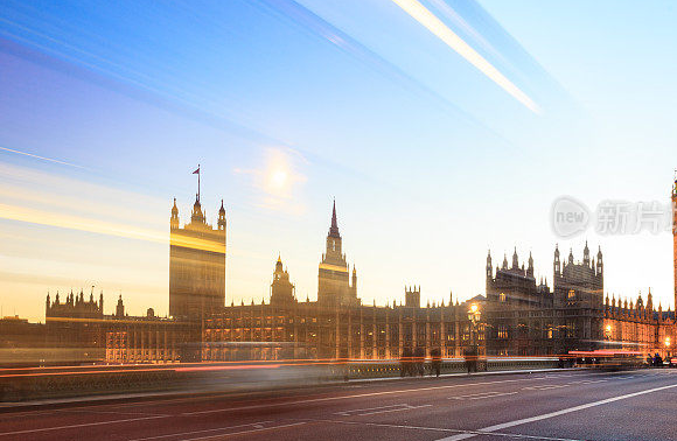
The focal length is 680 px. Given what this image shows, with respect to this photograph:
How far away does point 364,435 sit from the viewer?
12.8 metres

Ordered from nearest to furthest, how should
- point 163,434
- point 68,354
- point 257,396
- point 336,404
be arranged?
point 163,434
point 336,404
point 257,396
point 68,354

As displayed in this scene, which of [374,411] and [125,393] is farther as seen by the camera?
[125,393]

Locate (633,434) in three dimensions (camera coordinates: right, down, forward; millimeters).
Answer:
(5892, 4291, 13580)

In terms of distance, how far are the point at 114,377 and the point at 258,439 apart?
38.8 feet

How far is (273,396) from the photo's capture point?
23.5 m

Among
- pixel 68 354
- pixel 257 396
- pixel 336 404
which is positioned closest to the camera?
pixel 336 404

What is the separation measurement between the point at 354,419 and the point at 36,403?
29.5 feet

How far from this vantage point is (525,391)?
83.7 ft

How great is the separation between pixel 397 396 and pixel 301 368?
5.68 meters

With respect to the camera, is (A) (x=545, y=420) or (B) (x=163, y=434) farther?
(A) (x=545, y=420)

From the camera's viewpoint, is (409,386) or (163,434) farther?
(409,386)

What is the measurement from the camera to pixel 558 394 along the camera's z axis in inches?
941

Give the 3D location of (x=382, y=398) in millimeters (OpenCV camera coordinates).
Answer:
(1379, 5617, 21460)

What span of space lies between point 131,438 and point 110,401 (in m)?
8.06

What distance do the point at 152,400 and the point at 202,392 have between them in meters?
2.15

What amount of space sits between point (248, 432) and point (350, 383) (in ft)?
54.6

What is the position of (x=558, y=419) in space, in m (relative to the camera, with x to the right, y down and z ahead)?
(5.17, 4.69, 15.98)

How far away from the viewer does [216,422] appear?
14.9 meters

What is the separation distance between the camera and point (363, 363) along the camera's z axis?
34.6 m

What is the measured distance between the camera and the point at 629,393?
2502cm

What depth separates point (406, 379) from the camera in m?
33.7

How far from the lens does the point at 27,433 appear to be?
13.3m
